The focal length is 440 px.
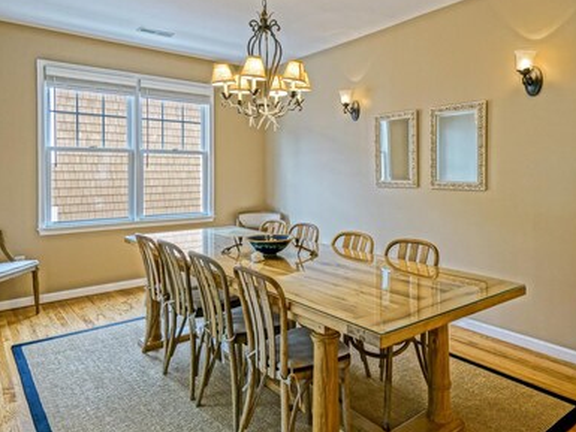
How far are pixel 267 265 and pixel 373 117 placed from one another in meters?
2.37

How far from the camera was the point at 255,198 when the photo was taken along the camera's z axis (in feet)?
20.0

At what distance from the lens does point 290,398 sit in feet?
6.80

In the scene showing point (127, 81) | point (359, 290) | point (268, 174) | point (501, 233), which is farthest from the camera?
point (268, 174)

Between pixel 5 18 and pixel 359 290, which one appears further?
pixel 5 18

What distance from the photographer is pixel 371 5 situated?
3.62 meters

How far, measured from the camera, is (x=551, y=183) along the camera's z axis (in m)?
3.07

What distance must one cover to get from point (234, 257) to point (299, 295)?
98 centimetres

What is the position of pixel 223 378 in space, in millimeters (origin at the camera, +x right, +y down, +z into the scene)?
(-415, 1062, 2998)

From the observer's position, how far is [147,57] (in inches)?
198

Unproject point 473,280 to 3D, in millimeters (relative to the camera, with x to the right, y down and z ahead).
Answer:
(990, 336, 2304)

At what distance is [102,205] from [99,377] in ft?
7.90

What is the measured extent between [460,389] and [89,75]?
454cm

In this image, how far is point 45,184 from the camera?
4.59 m

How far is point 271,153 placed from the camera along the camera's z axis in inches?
235

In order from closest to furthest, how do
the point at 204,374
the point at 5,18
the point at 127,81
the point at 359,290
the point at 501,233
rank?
the point at 359,290, the point at 204,374, the point at 501,233, the point at 5,18, the point at 127,81

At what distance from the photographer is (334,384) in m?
1.87

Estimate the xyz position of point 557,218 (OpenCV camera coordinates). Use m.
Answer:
(1.94, 0.02, 3.06)

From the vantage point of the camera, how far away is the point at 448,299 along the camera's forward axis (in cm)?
198

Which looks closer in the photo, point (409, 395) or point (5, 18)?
point (409, 395)

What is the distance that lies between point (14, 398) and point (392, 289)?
237 cm

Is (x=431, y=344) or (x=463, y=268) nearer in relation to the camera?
(x=431, y=344)

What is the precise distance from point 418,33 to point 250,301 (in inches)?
121
